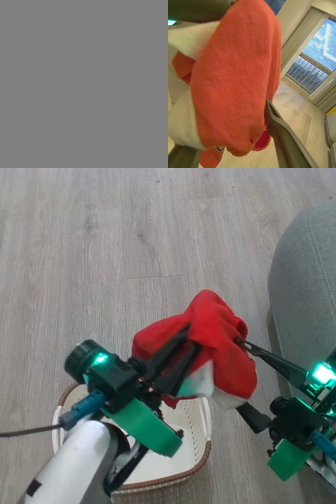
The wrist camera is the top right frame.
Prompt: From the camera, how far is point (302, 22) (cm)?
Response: That's 348.2 cm.

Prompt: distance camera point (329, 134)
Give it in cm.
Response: 174.2 cm from the camera.

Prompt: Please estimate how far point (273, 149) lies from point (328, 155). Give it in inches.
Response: I get 35.6 in.

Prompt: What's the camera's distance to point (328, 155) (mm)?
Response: Maybe 1397 mm.

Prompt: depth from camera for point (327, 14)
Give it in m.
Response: 3.229 m from the camera.

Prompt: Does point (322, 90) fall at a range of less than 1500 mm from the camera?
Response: no

